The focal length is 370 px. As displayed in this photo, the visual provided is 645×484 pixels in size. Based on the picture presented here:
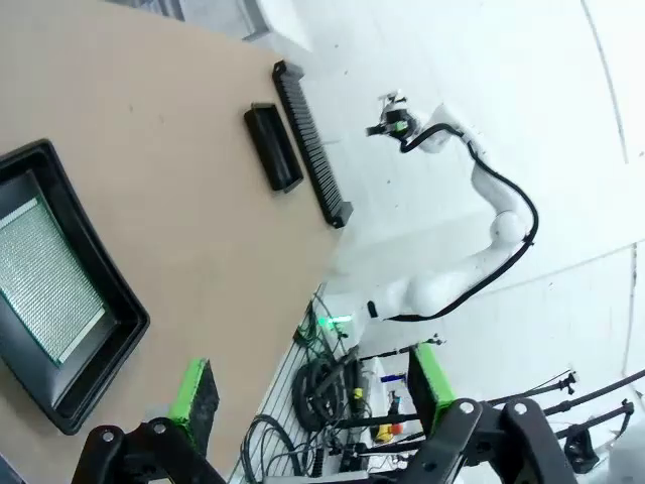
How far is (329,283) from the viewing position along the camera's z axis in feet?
7.849

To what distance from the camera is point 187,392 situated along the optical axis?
4.41 inches

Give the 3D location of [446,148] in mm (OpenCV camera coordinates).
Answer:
(730, -569, 1977)

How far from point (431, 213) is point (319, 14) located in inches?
55.03

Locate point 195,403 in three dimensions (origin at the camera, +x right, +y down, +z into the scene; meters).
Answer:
(-0.042, 0.052, 0.109)

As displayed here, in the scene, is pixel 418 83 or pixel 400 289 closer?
pixel 400 289

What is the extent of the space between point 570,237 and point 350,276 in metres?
1.442

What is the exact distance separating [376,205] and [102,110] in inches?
76.78

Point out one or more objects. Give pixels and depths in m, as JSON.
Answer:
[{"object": "pale board", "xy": [45, 277], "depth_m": 0.236}]

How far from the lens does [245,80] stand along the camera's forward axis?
715mm

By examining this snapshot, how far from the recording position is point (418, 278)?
3.664 ft

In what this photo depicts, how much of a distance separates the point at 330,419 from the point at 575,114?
2099 mm

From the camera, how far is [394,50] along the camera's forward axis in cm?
188.6

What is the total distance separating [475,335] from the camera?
2307 millimetres

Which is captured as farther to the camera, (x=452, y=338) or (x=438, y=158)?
(x=452, y=338)

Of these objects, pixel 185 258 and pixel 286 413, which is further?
pixel 286 413

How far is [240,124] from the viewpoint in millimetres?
650

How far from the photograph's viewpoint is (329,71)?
2.022 meters
